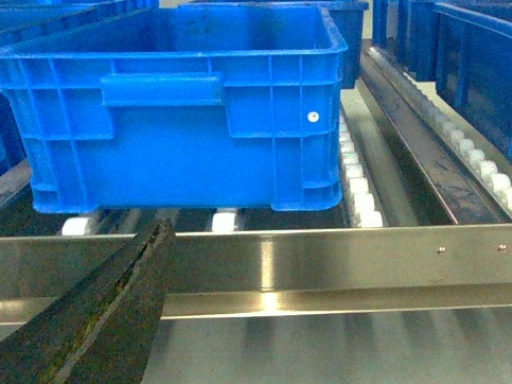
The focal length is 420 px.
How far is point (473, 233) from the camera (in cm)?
38.3
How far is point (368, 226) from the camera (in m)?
0.41
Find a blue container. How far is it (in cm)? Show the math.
Position in the image: (191, 105)
Edges: (13, 110), (338, 106)
Apparent size = sqrt((338 - 13)**2 + (110 - 106)**2) = 325 px
True size ~ 29.5 cm
Distance from the camera = focal length * true size / apparent size = 420 * 29.5 / 325 = 38.1 cm
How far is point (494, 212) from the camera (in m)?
0.44
